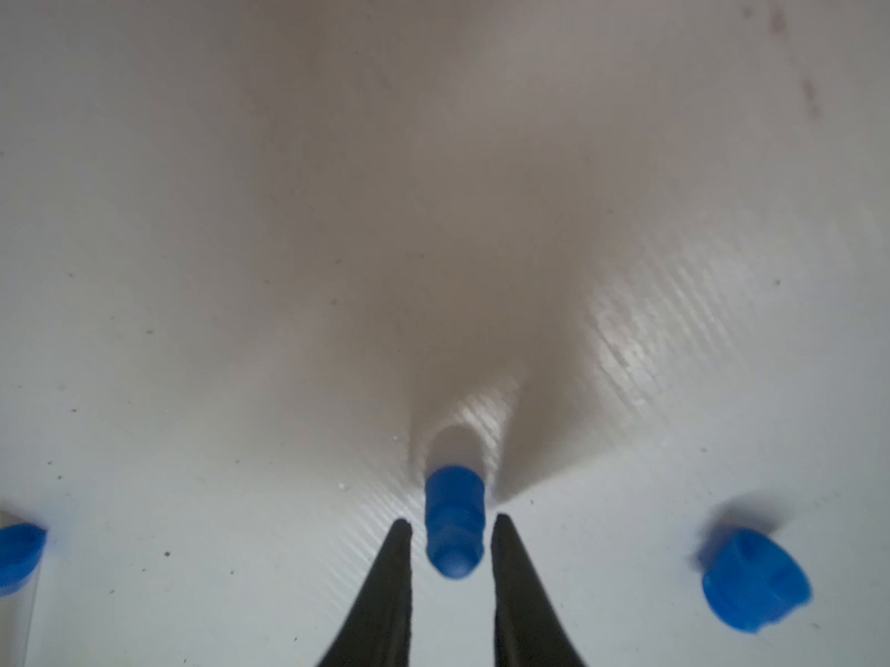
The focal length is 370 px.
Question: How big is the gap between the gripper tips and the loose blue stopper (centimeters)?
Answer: 1.0 cm.

